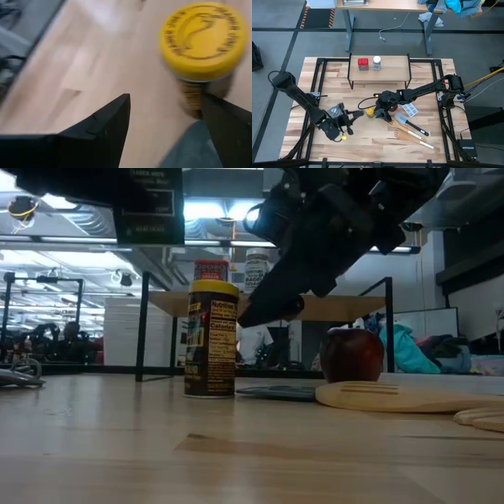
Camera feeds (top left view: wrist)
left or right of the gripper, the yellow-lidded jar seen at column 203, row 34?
Right
